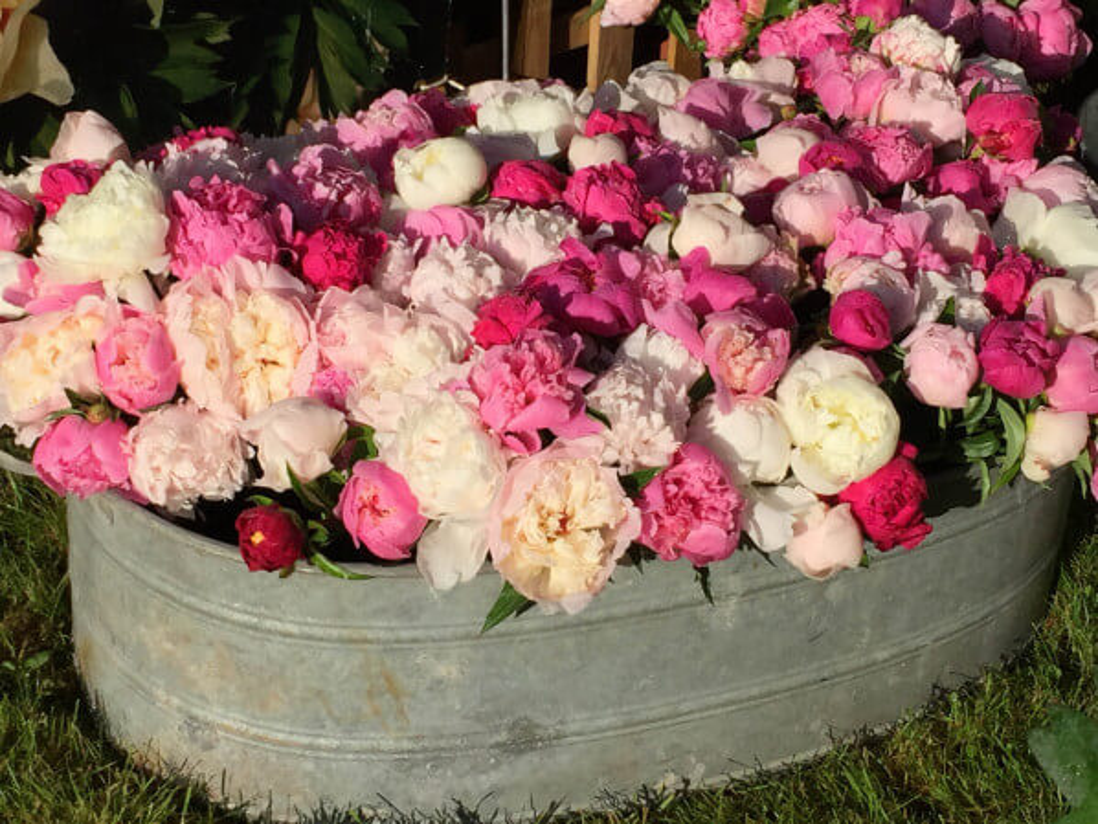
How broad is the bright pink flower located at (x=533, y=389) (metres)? 0.096 metres
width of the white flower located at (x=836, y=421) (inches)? 4.8 inches
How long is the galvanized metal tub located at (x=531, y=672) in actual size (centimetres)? 91.0 centimetres
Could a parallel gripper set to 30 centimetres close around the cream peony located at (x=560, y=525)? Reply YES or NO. YES
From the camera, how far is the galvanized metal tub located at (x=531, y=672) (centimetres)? 212.2 centimetres
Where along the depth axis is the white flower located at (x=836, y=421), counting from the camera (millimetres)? 1962 millimetres
